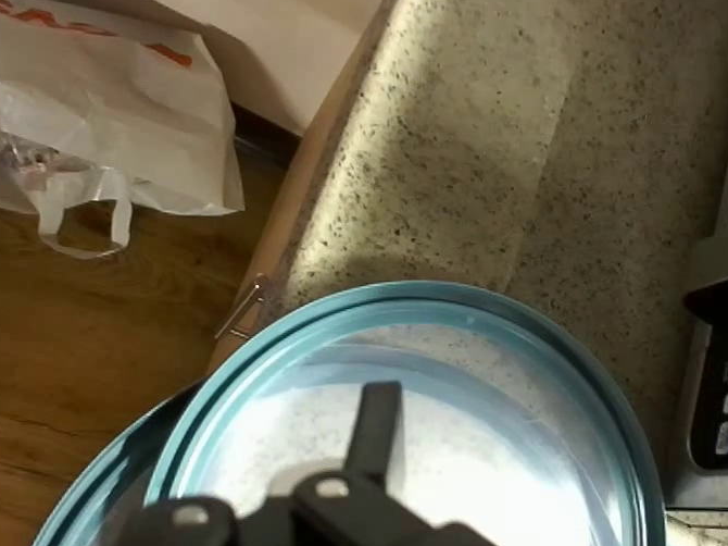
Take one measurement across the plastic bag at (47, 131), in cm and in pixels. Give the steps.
Real size ≈ 26.3 cm
Edge pixels: (28, 214), (77, 5)
Size in pixels = sqrt((77 - 28)^2 + (214 - 5)^2) = 215 px
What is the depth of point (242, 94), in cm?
111.4
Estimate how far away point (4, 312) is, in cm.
108.3
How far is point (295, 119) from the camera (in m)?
1.136
